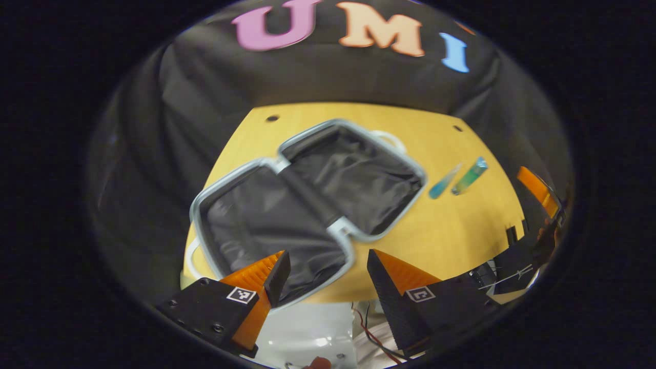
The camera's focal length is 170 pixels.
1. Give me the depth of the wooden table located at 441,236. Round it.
31 centimetres
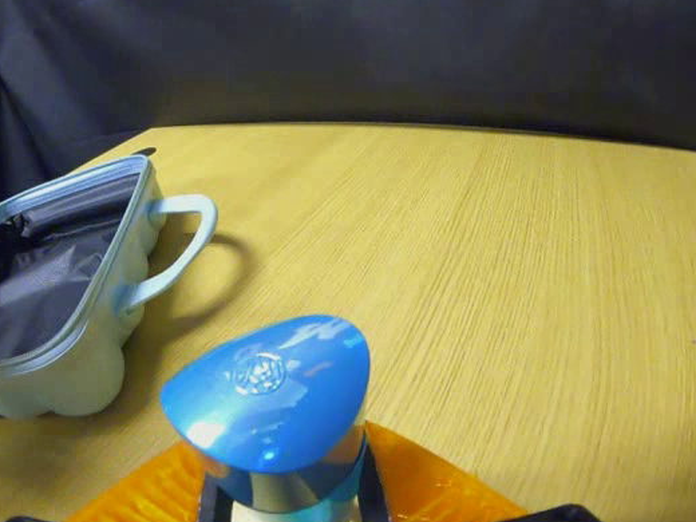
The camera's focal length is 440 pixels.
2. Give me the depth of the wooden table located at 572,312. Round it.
25 centimetres
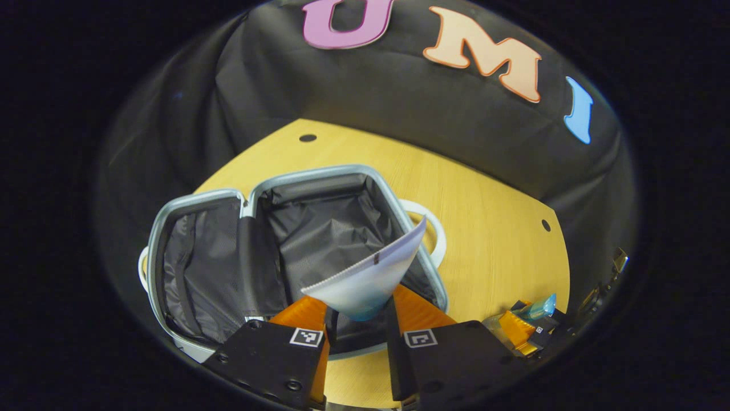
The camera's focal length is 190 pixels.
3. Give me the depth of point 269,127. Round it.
66 centimetres
